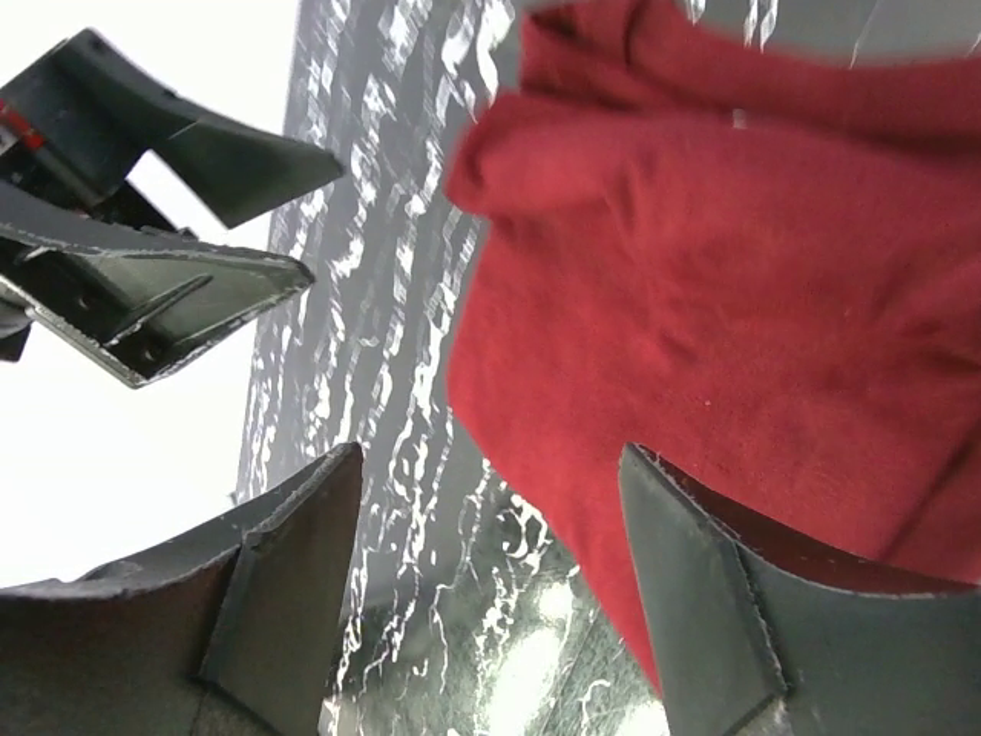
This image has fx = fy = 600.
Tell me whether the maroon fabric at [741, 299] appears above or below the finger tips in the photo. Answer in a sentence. In the photo, the maroon fabric at [741, 299] is above the finger tips.
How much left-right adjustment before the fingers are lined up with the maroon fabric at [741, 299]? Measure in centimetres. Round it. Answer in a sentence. To be in line with the maroon fabric at [741, 299], the fingertips should slide 8 cm to the right.
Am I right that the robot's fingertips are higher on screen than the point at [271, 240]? No.
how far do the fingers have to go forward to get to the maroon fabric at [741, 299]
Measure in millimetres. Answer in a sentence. In the gripper's forward direction, the gap from the tips to the maroon fabric at [741, 299] measures 59 mm.
